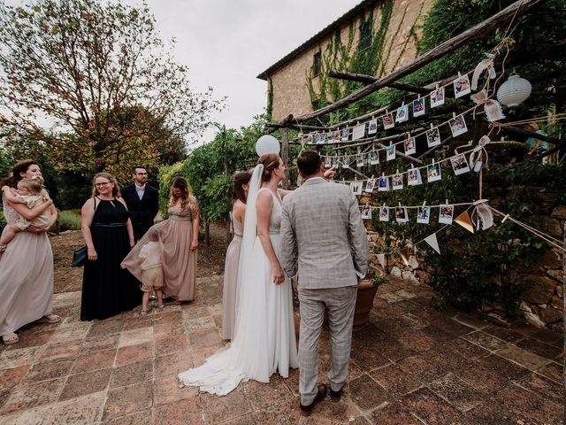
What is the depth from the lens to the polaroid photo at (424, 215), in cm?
349.2
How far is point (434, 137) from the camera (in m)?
3.035
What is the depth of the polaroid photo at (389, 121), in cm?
349.7
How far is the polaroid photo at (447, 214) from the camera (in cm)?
318.0
